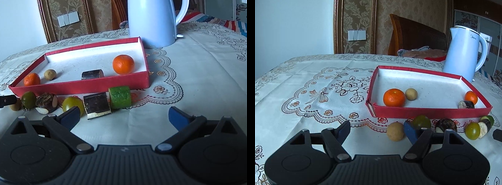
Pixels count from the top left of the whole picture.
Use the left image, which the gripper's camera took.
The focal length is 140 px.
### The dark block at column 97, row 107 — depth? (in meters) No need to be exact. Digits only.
0.17

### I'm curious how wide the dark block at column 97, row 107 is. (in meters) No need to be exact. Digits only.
0.03

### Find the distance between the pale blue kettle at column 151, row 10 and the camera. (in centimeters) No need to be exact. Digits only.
35

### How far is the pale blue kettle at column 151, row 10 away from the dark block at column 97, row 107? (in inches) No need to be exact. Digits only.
12

